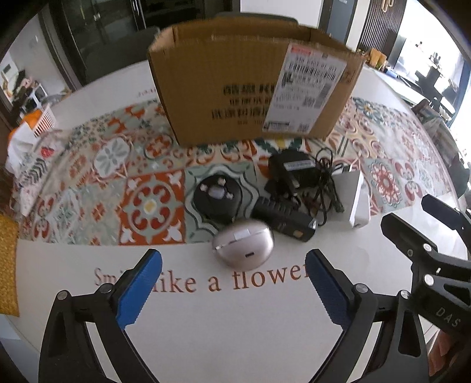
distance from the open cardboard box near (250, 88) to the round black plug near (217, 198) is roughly 5 inches
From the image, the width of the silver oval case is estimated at 2 inches.
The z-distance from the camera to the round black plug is 7 inches.
